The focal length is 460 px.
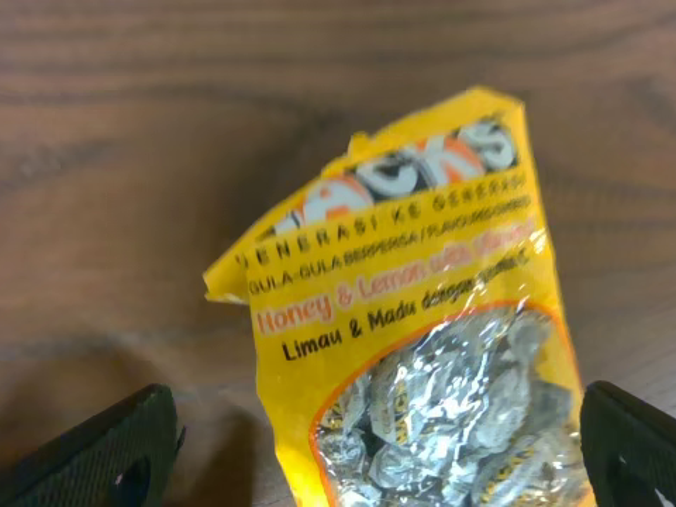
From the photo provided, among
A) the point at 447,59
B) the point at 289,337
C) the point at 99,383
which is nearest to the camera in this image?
the point at 289,337

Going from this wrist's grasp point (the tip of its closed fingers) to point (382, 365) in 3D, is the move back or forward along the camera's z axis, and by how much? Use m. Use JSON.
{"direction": "forward", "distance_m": 0.022}

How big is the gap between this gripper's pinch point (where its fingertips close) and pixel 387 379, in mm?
23

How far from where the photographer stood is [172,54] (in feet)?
0.50

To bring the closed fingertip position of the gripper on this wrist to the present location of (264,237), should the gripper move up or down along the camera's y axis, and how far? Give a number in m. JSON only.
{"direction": "up", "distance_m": 0.038}

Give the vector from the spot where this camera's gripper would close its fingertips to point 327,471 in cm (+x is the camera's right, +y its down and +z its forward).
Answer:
(-1.0, 2.1, 2.3)

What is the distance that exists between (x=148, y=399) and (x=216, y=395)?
0.06 m

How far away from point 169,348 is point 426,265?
0.273ft

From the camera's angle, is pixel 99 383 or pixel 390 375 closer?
pixel 390 375

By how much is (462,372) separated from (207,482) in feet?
0.28

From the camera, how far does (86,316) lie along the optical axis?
142 mm

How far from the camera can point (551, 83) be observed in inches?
7.04

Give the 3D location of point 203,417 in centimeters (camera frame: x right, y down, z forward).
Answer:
(-4.1, 5.1, 14.5)

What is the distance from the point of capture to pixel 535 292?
13.3cm

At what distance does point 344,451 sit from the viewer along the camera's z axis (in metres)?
0.12

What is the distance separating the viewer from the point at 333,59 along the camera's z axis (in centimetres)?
16.3

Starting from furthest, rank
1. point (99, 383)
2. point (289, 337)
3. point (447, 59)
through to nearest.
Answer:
point (447, 59)
point (99, 383)
point (289, 337)

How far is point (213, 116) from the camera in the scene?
6.05 inches

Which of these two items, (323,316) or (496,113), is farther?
(496,113)

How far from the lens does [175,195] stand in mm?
149

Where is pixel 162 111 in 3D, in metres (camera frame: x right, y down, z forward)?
(-0.056, -0.046, 0.151)

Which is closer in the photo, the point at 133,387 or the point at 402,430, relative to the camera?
the point at 402,430

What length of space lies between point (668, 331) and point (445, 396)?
12.1cm

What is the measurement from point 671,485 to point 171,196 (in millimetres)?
143

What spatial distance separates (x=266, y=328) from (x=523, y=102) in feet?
0.45

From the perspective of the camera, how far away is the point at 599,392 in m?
0.09

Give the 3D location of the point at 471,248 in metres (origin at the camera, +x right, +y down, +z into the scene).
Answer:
(0.037, -0.001, 0.125)
